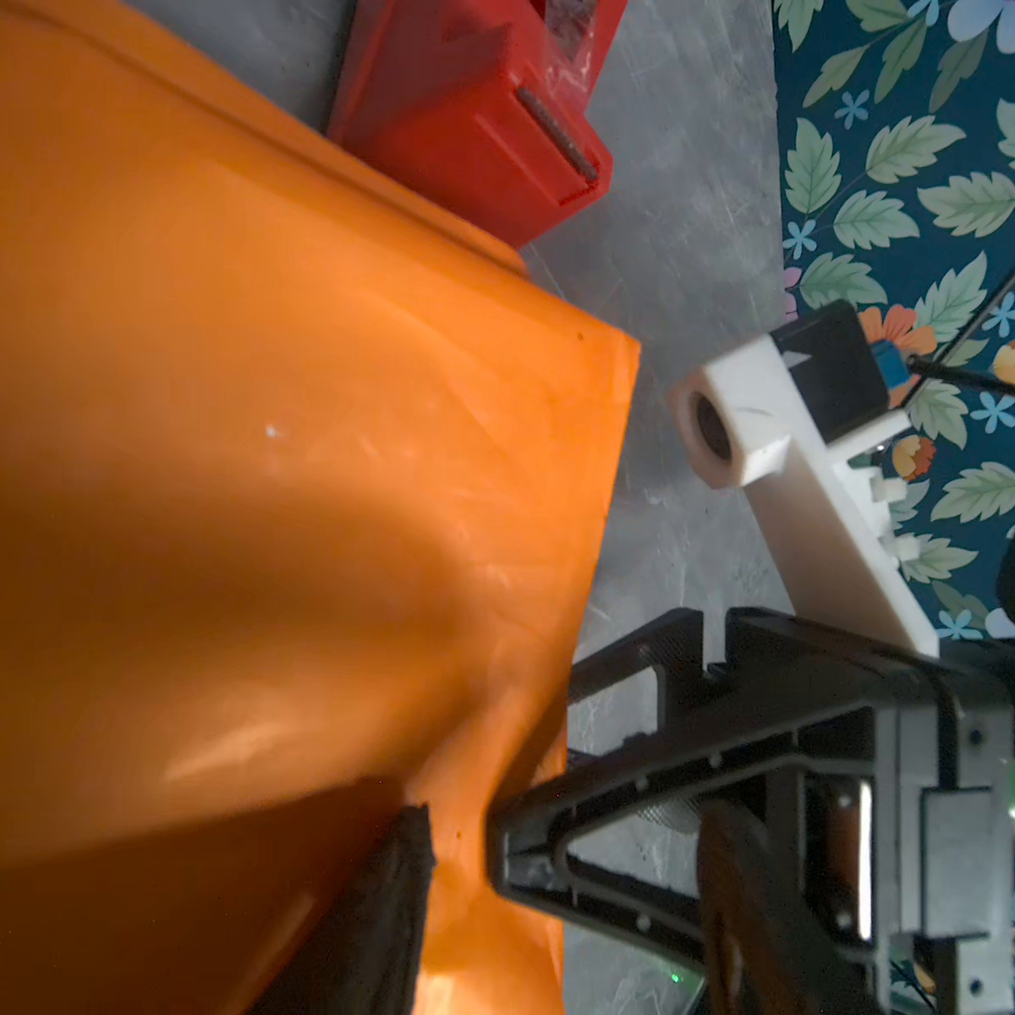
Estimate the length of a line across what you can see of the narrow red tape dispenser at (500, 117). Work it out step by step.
True span ≈ 7.0 cm
Endpoints: (334, 103), (590, 125)
Span in pixels = √((590 − 334)² + (125 − 103)²) = 257 px
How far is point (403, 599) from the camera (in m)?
0.096
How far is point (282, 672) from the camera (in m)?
0.082
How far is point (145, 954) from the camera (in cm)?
7.1
